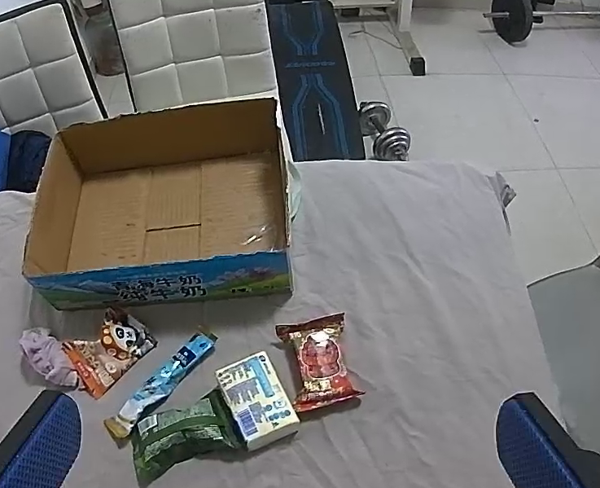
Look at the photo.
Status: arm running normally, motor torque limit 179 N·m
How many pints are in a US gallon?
8 pints
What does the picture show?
An empty open box and an assortment of small packaged items on a cloth-covered surface, with exercise equipment in the background.
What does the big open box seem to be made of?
Cardboard
I want the one farther from the camera, the red packet at (320, 363) or the empty open cardboard box at (165, 204).
The empty open cardboard box lies farther out.
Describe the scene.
An open, empty box sits on a surface covered with a pale cloth, with several small packets and a little carton in front of it. Behind are white padded chairs, a black and blue bench and some weights on a tiled floor. Two dark blue gripper fingers show at the bottom corners.
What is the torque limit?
179 N·m
Let me check the distance from the empty open cardboard box at (165, 204) to the green bag at (181, 433).
35.3cm or so.
